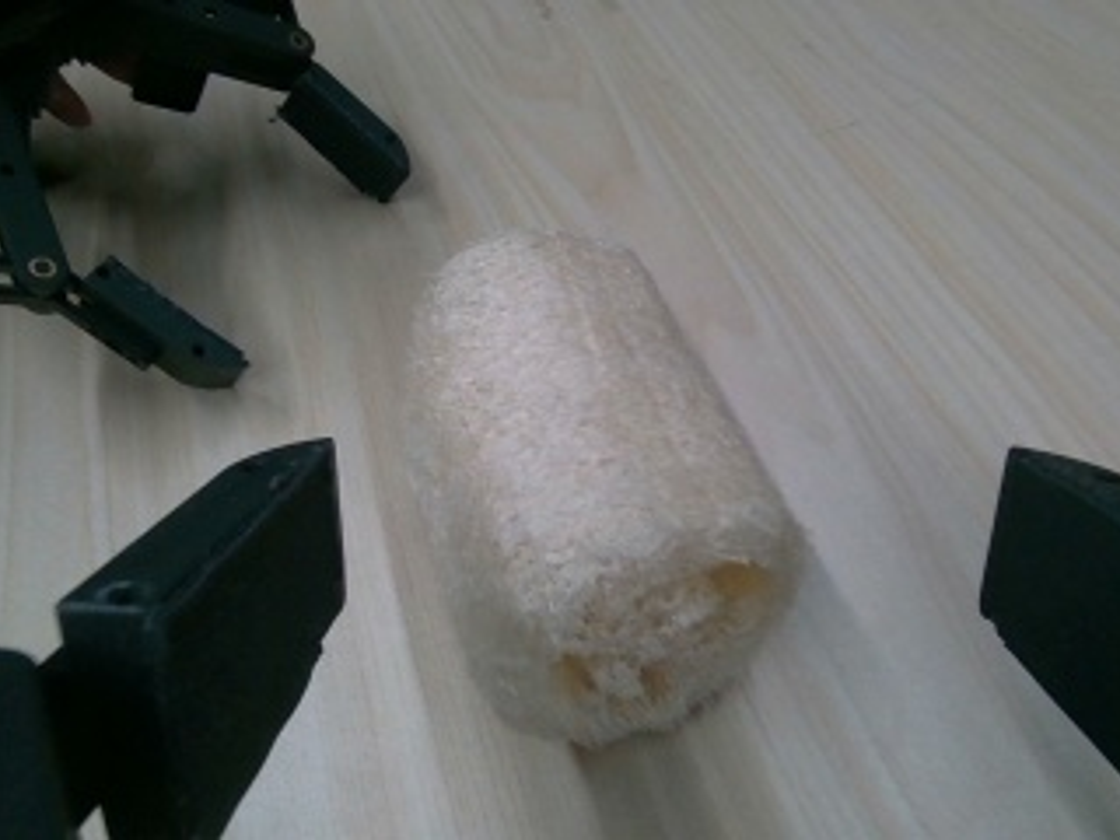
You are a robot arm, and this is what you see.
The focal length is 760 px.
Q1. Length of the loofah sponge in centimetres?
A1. 9.8cm

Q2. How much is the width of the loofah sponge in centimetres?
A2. 5.6cm

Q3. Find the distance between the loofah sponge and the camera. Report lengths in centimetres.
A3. 11.3cm

